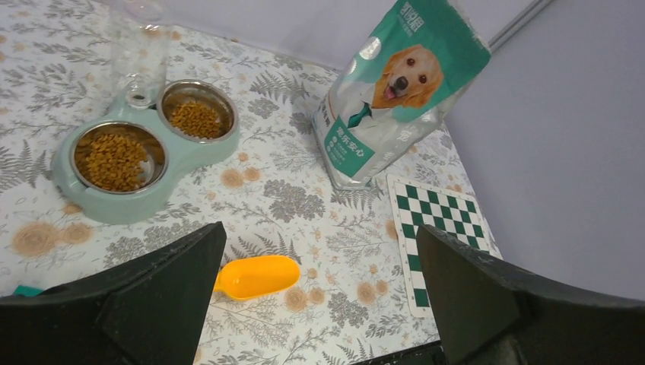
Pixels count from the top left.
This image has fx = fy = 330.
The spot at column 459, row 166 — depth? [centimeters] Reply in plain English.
In this image, the depth of the spot at column 459, row 166 is roughly 99.9 centimeters.

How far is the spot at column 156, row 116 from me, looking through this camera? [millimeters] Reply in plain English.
From where the picture was taken, the spot at column 156, row 116 is about 513 millimeters away.

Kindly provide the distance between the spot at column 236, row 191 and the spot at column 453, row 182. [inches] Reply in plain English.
The distance from the spot at column 236, row 191 to the spot at column 453, row 182 is 25.3 inches.

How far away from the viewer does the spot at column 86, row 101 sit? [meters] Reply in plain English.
Along the camera's viewing axis, the spot at column 86, row 101 is 0.524 meters out.

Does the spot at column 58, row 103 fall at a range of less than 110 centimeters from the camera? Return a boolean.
true

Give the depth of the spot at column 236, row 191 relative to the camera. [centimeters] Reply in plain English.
The spot at column 236, row 191 appears at a camera distance of 58.3 centimeters.

